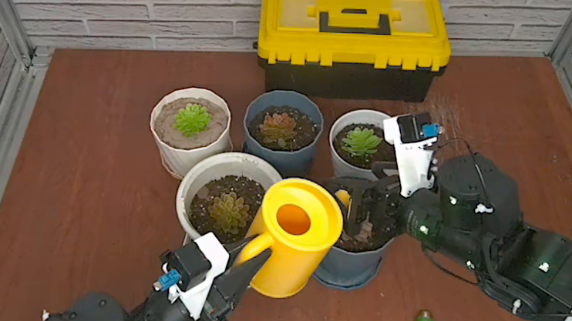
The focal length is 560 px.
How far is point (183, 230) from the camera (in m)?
0.81
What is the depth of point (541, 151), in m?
1.08
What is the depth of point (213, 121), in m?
0.98
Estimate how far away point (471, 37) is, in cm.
123.6
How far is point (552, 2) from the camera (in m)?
1.16
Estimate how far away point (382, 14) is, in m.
1.06
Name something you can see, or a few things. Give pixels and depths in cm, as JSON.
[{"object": "cream faceted pot clay soil", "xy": [189, 125], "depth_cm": 95.2}, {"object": "yellow black toolbox", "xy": [345, 43], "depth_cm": 101.9}, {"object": "reddish succulent back blue pot", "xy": [277, 128], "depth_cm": 96.6}, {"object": "bright green succulent cream pot", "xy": [193, 119], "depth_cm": 95.6}, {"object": "green succulent small white pot", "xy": [360, 142], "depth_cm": 95.1}]
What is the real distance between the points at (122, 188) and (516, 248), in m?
0.69
